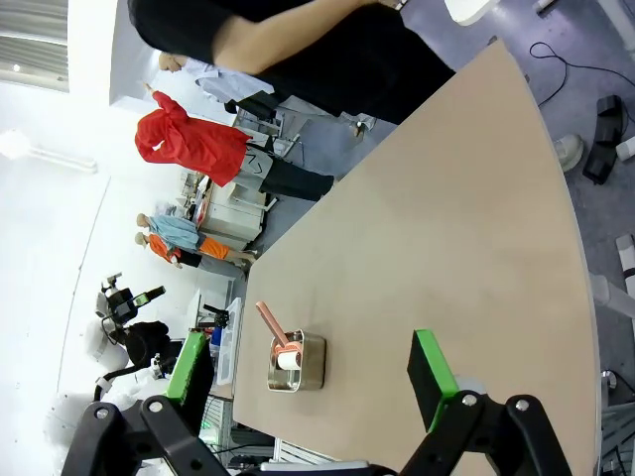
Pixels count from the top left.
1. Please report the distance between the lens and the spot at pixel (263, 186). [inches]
Around 102.7in.
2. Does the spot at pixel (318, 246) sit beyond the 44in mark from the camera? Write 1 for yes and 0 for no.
0
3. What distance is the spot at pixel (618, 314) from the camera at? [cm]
The spot at pixel (618, 314) sits about 81.8cm away.
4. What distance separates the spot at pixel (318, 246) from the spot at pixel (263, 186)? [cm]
The distance is about 185.2cm.
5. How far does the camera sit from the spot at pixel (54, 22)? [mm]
2709mm or so.
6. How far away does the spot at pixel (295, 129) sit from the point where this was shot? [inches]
The spot at pixel (295, 129) sits about 172.8in away.
